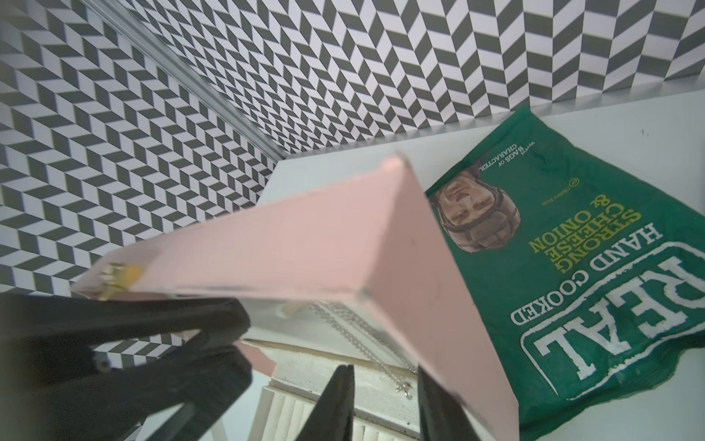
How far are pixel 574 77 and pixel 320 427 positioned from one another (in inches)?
14.50

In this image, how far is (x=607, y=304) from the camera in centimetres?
18.4

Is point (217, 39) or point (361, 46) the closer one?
point (361, 46)

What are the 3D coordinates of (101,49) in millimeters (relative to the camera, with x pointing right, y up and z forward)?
(-463, 289, 420)

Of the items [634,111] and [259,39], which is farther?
[259,39]

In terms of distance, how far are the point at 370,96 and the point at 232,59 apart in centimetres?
25.4

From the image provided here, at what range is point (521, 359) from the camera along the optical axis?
0.195 meters

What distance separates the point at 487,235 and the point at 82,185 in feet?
2.083

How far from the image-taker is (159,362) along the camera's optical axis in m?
0.074

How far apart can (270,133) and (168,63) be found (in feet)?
0.673

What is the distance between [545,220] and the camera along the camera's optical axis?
9.39 inches

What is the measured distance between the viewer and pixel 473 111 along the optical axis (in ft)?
1.127

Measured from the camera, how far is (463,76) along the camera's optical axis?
1.009 ft

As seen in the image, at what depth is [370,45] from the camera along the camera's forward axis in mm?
314

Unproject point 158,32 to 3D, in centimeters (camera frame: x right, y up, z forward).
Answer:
(-37.7, 32.8, 43.3)

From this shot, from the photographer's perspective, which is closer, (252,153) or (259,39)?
(259,39)

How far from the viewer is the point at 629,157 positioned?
24.6cm
